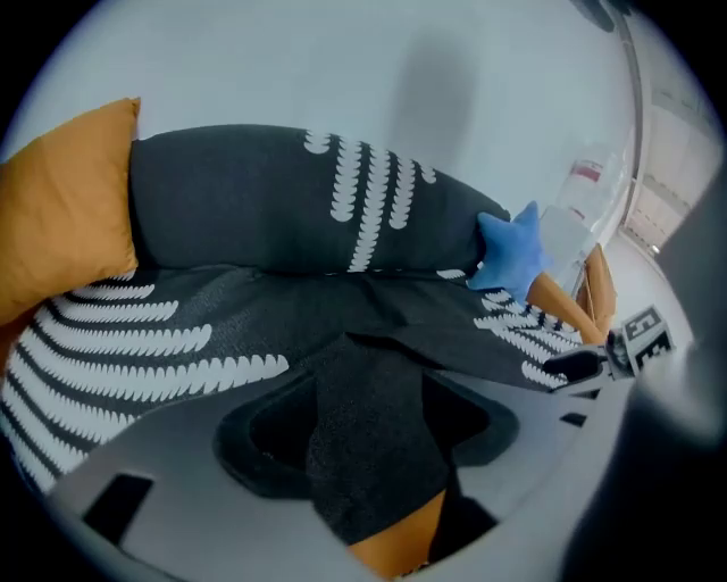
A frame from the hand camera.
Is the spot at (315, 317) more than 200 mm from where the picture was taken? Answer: yes
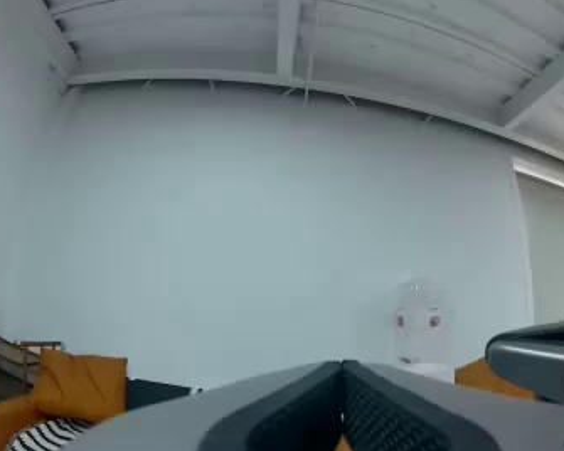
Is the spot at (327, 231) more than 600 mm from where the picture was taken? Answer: yes
